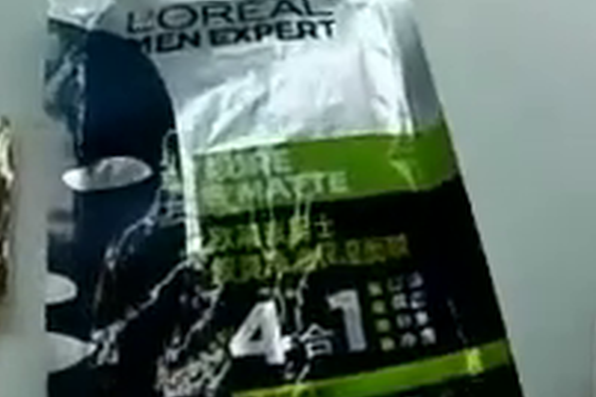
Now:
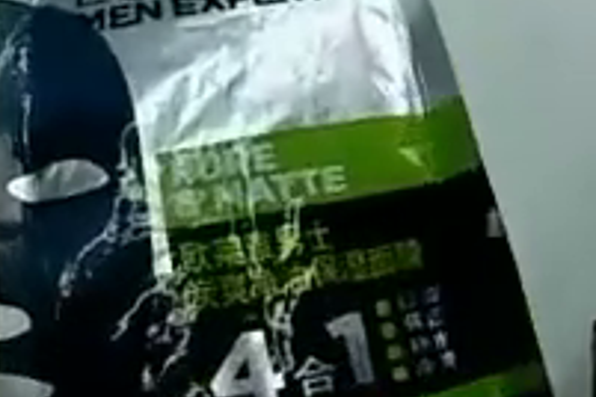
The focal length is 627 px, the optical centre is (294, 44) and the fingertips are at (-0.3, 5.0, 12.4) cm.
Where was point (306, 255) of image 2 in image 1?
[313, 242]
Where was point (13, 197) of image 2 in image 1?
[67, 185]
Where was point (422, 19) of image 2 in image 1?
[415, 57]
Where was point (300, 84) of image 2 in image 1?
[313, 104]
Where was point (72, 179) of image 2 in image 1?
[120, 172]
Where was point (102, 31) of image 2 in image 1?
[148, 53]
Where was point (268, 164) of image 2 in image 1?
[284, 167]
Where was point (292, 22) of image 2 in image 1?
[308, 54]
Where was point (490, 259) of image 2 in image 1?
[466, 255]
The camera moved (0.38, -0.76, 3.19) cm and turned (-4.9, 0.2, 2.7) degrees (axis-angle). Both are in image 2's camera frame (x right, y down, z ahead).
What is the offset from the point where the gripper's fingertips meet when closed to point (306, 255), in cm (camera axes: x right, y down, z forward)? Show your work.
Match in image 1: (313, 242)
Lens distortion: small
With the camera's turn undone = (313, 242) rotated by (4.9, -0.2, -2.7) degrees = (318, 183)
Parallax in y = 183 - 255 = -72 px
Pixels from centre = 183 - 44 = 139 px
Depth = (focal length · move down - pixels from centre · move ahead) / parallax = (627 · (-0.76) - 139 · 3.19) / (-72) = (-476.52 - 443.41) / (-72) = -919.93 / (-72) = 12.8 cm
Right of the camera ≈ 0.3 cm
Down from the camera ≈ 4.5 cm
From the fingertips = (right, down, depth) - fingertips = (0.3, 4.5, 12.8) - (-0.3, 5.0, 12.4) = (0.6, -0.5, 0.4) cm
Between the fingers? yes
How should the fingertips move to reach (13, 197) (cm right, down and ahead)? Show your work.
Match in image 1: (67, 185)
Lens distortion: too large to triangulate
Depth ≈ 13.2 cm
Right of the camera ≈ -6.5 cm
Down from the camera ≈ 3.5 cm
From the fingertips = (right, down, depth) - fingertips = (-6.5, 3.5, 13.2) - (-0.3, 5.0, 12.4) = (-6.2, -1.5, 0.8) cm
Between the fingers? no
